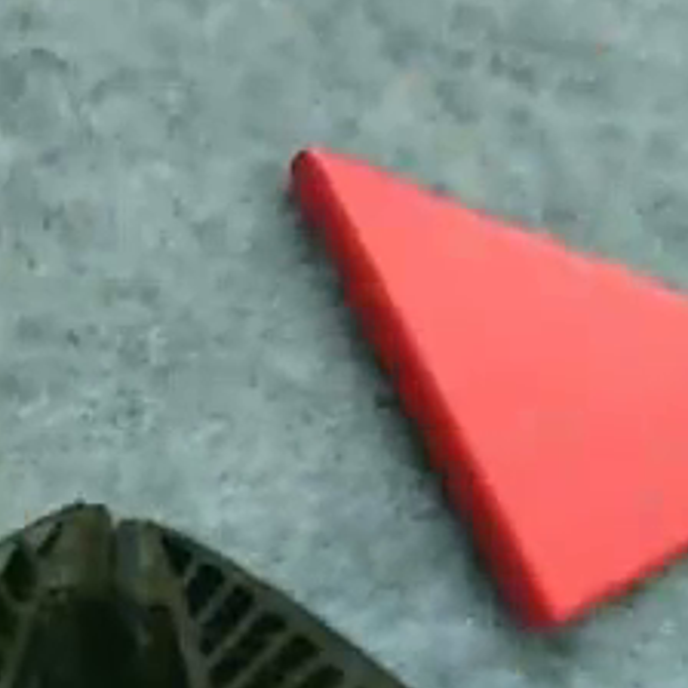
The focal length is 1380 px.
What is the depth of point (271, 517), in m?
0.174
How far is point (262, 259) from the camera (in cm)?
18.3
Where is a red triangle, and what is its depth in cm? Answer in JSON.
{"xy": [606, 419], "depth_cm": 17.7}
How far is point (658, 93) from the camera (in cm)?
20.5
